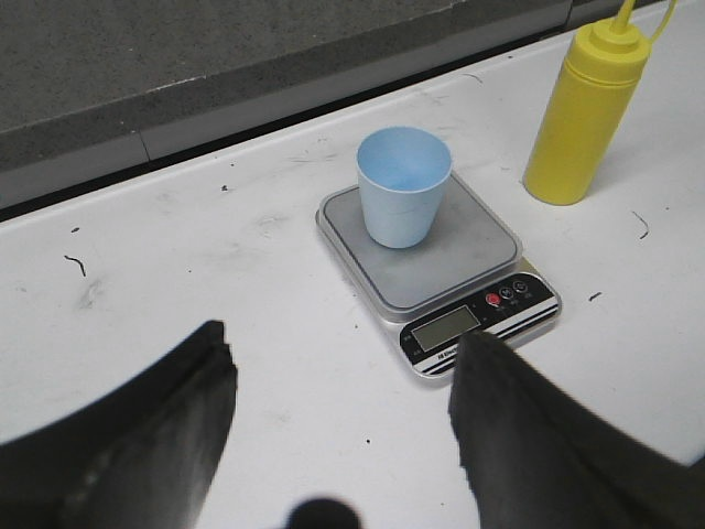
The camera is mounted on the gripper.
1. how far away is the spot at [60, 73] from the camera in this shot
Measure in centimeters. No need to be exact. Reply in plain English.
The depth is 53 centimetres.
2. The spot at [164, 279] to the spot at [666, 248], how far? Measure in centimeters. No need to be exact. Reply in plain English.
Close to 47 centimetres.
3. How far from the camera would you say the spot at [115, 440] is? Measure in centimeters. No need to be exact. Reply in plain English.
Roughly 7 centimetres.
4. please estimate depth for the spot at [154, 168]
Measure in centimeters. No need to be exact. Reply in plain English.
59 centimetres.
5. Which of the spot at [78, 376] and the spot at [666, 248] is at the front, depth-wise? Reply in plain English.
the spot at [78, 376]
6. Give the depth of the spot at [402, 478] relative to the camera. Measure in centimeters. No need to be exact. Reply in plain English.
Looks like 38 centimetres.
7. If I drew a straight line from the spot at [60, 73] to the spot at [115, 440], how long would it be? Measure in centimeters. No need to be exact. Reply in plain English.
Around 56 centimetres.
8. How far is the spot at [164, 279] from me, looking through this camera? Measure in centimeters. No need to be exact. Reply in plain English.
Estimated at 49 centimetres.
